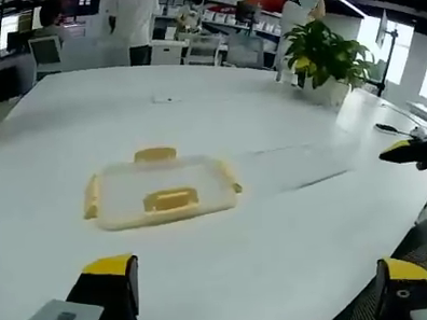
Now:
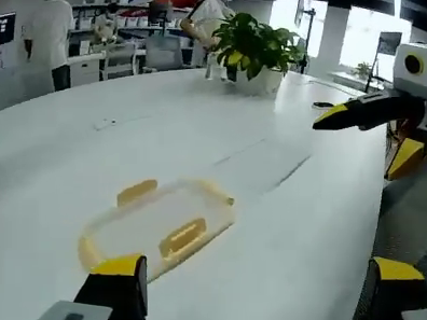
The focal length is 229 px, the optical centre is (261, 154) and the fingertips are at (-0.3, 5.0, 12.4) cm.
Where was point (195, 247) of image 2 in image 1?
[184, 214]
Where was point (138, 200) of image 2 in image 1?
[155, 164]
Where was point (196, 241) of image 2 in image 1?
[185, 209]
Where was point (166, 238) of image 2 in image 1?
[153, 194]
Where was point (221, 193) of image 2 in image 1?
[231, 177]
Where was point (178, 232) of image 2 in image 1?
[167, 192]
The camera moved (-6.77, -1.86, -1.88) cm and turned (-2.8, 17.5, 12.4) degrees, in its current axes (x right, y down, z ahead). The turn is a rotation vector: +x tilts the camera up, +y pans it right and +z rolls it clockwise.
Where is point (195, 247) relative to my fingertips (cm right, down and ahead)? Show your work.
In image 1: (184, 214)
Lens distortion: noticeable, but triangulation still works here
Corrected for the turn = (184, 214) rotated by (2.8, -17.5, -12.4) degrees = (114, 236)
Parallax in x = 114 − 195 = -81 px
Pixels from centre = 114 − 261 = -147 px
Depth = (focal length × move right − pixels from centre × move ahead) ÷ parallax = (229 × (-6.77) − (-147) × (-1.88)) ÷ (-81) = (-1550.33 − 276.36) ÷ (-81) = -1826.69 ÷ (-81) = 22.6 cm
Right of the camera ≈ -7.1 cm
Down from the camera ≈ 10.0 cm
Offset = (right, down, depth) − fingertips = (-7.1, 10.0, 22.6) − (-0.3, 5.0, 12.4) = (-6.8, 5.0, 10.2) cm
Between the fingers? no
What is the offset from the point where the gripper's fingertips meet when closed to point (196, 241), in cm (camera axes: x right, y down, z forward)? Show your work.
In image 1: (185, 209)
Lens distortion: noticeable, but triangulation still works here
Corrected for the turn = (185, 209) rotated by (2.8, -17.5, -12.4) degrees = (114, 230)
Parallax in x = 114 − 196 = -82 px
Pixels from centre = 114 − 261 = -147 px
Depth = (focal length × move right − pixels from centre × move ahead) ÷ parallax = (229 × (-6.77) − (-147) × (-1.88)) ÷ (-82) = (-1550.33 − 276.36) ÷ (-82) = -1826.69 ÷ (-82) = 22.3 cm
Right of the camera ≈ -6.8 cm
Down from the camera ≈ 9.3 cm
Offset = (right, down, depth) − fingertips = (-6.8, 9.3, 22.3) − (-0.3, 5.0, 12.4) = (-6.5, 4.3, 9.9) cm
Between the fingers? no
